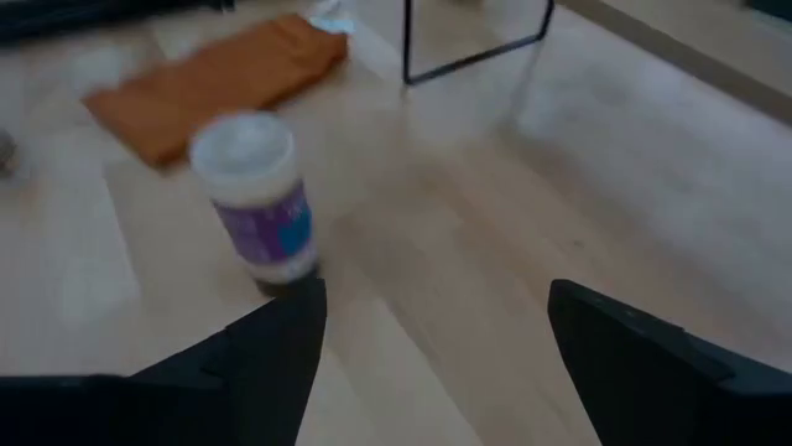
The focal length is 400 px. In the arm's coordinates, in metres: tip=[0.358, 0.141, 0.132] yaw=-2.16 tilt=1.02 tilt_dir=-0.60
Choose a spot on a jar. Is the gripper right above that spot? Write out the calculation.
Jar: pixel (254, 197)
Going straight down, the gripper lands at: (414, 415)
Offset right in the picture: about -0.077 m
Offset up in the picture: about 0.070 m
Picture right, in the arm's axes = (cos(yaw), sin(yaw)) = (cos(-2.16), sin(-2.16)) = (-0.556, -0.831)
Picture up, in the arm's axes = (-sin(yaw), cos(yaw)) = (0.831, -0.556)
Move = offset right * picture right + offset up * picture up = -0.077 * (-0.556, -0.831) + 0.070 * (0.831, -0.556) = (0.101, 0.025) m
New position = tip + move = (0.358, 0.141) + (0.101, 0.025) = (0.459, 0.166) m
Distance to move = sqrt(0.101^2 + 0.025^2) = 0.104 m
Lined up (within 0.02 m)? 0.104 >= 0.02, so no
